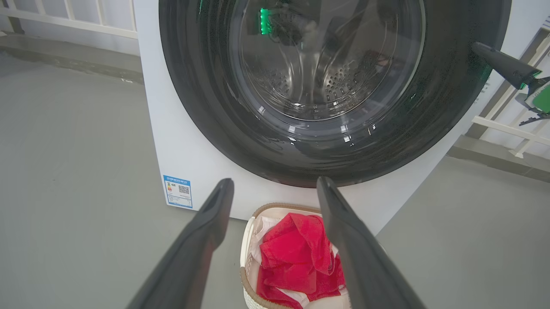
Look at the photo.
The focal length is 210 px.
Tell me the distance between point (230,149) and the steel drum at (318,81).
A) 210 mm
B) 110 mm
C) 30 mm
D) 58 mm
A
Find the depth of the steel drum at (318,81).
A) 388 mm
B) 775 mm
A
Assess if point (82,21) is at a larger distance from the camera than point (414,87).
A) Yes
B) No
A
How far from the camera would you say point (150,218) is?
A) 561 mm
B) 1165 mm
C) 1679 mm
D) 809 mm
A
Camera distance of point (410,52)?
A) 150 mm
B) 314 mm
B
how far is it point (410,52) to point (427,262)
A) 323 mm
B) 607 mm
B
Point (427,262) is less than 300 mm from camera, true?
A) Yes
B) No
B
